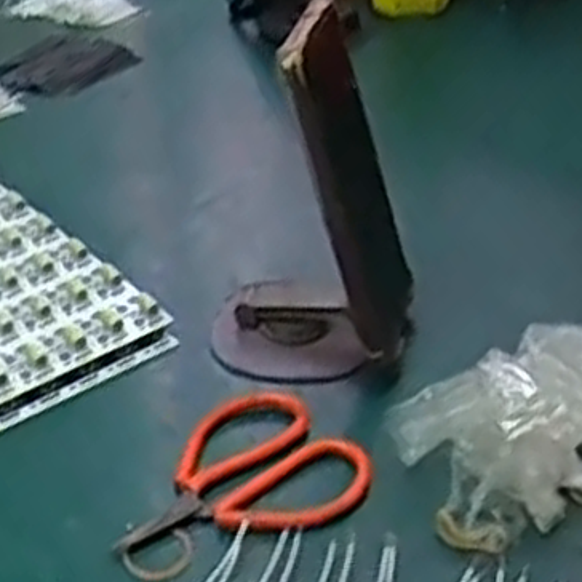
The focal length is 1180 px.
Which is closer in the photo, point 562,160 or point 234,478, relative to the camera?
point 234,478

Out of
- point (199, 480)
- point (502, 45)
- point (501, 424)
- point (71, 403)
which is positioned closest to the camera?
point (501, 424)

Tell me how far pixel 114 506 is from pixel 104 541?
0.066ft

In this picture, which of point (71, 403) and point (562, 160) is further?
point (562, 160)

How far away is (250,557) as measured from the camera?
18.88 inches

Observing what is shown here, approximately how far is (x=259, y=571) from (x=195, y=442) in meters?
0.08

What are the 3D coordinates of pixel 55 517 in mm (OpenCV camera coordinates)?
(-101, 97, 503)

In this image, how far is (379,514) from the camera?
491 mm

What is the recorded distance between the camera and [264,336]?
595 mm

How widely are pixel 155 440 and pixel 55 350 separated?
0.243 feet

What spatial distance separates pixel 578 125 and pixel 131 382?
0.44 meters

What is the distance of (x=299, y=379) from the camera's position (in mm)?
568

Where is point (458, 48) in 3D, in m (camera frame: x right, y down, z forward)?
(0.125, -0.182, 0.893)

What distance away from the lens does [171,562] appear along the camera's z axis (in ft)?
1.57

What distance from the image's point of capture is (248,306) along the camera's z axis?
59.8 centimetres

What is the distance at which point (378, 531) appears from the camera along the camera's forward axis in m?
0.48

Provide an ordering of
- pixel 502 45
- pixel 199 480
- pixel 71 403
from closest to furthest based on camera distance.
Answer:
pixel 199 480 → pixel 71 403 → pixel 502 45

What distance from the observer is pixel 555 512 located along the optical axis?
0.49 meters

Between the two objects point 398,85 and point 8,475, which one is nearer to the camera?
point 8,475

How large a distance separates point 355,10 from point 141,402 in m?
0.45

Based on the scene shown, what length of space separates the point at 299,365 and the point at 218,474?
83 mm

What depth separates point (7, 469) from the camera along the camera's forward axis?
1.731 ft

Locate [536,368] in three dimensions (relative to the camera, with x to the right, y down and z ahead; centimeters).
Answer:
(9.8, 3.1, 48.1)
